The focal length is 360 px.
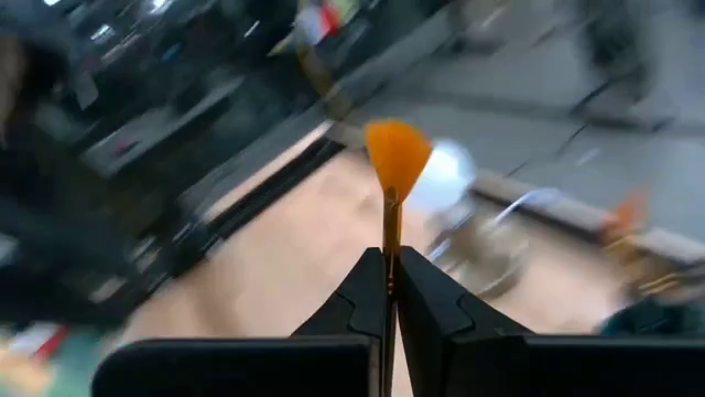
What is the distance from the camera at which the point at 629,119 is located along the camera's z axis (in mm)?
1617

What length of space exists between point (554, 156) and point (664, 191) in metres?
0.455

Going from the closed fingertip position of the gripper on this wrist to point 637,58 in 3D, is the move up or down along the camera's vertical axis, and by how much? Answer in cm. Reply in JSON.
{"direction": "up", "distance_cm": 56.1}

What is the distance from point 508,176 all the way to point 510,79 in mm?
996

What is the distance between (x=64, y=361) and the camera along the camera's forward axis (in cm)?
48.6

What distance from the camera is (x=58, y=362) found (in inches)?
18.79

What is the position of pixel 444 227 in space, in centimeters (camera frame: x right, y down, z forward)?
(7.8, 2.7, 33.0)

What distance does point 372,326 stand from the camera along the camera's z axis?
60 millimetres

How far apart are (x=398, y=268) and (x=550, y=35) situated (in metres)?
3.078

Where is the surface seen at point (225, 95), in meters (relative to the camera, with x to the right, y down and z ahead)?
(-0.401, -0.305, 1.056)

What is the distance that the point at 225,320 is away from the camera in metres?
0.491

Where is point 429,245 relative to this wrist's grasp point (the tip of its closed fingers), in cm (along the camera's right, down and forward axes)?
(7.3, 3.8, 32.0)

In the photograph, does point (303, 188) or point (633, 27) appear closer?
point (303, 188)

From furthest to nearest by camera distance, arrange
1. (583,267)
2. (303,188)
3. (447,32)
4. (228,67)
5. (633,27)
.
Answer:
1. (447,32)
2. (228,67)
3. (633,27)
4. (303,188)
5. (583,267)

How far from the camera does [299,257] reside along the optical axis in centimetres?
52.6

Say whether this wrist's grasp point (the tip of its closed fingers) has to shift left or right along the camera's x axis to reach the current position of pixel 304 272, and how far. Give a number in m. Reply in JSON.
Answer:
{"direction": "left", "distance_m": 0.087}

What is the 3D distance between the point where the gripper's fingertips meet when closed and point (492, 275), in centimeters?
26.3

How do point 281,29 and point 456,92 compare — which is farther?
point 281,29

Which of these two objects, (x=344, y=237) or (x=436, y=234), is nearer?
(x=436, y=234)

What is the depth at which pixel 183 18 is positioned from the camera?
2894 mm

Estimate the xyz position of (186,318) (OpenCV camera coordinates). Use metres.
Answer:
(-0.261, 0.181, 0.533)

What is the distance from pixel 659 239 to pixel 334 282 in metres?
0.334

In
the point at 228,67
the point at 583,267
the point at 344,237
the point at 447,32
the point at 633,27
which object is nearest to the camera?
the point at 583,267

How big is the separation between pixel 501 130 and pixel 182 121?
1.621 metres

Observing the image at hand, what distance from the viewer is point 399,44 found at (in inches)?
144.72

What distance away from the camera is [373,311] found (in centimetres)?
6.6

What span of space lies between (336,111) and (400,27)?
4.135 feet
